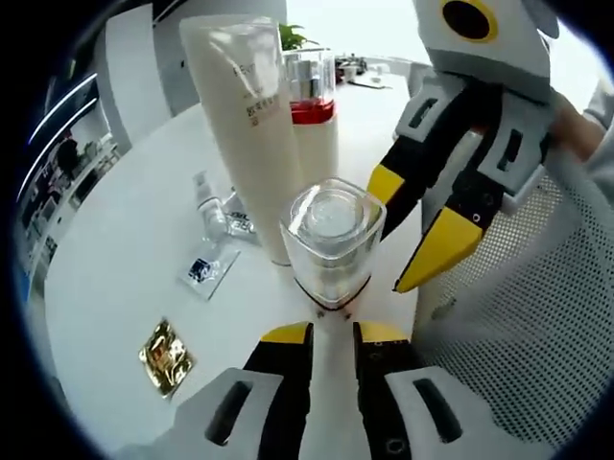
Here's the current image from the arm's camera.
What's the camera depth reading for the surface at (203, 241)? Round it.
I'd estimate 0.20 metres.
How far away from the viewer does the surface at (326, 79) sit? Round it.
0.10 metres or so.
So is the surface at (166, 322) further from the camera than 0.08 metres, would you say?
Yep.
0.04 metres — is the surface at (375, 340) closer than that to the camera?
Nope.
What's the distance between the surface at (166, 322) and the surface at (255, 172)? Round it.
I get 0.18 metres.
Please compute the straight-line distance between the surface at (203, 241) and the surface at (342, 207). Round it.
Roughly 0.20 metres.
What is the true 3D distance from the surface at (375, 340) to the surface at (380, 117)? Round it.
Approximately 0.49 metres.
